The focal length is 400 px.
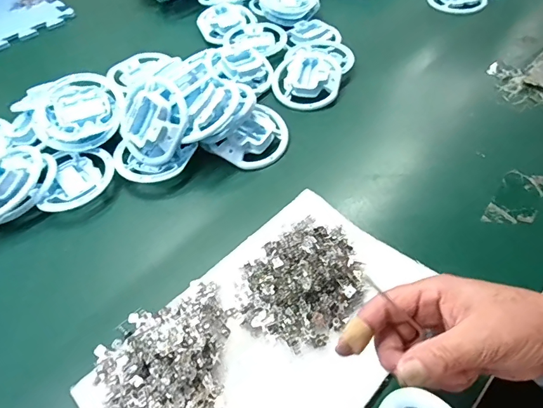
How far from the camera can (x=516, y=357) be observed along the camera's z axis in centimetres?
24.7

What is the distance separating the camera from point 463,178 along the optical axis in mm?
488

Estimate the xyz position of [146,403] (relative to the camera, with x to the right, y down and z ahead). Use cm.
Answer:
(-9.7, 15.4, 31.3)

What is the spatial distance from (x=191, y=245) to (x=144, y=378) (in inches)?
6.99

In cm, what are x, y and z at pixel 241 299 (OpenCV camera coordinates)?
(-2.9, 9.1, 38.7)

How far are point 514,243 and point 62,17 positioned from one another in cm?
89.8

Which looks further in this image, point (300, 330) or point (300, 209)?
point (300, 209)

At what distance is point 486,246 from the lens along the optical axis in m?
0.430

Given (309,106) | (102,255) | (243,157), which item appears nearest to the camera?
(102,255)

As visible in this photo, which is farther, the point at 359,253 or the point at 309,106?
the point at 309,106

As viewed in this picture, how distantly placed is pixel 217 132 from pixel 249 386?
0.294m

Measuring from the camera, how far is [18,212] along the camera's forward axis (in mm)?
467

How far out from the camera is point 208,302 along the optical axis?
37.4 cm

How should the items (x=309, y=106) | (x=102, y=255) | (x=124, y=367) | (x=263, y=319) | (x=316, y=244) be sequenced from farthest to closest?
1. (x=309, y=106)
2. (x=102, y=255)
3. (x=316, y=244)
4. (x=263, y=319)
5. (x=124, y=367)

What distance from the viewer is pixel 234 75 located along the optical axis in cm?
59.7

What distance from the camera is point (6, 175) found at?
18.25 inches

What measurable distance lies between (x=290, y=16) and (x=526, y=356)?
0.656 m

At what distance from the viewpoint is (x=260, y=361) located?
1.157ft

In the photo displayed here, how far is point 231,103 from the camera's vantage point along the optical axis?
0.501 m

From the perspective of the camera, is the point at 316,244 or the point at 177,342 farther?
the point at 316,244

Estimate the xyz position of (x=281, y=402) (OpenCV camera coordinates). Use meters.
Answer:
(0.009, 0.162, 0.331)

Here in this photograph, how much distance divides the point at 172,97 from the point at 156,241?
174mm

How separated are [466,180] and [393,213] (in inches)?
4.25
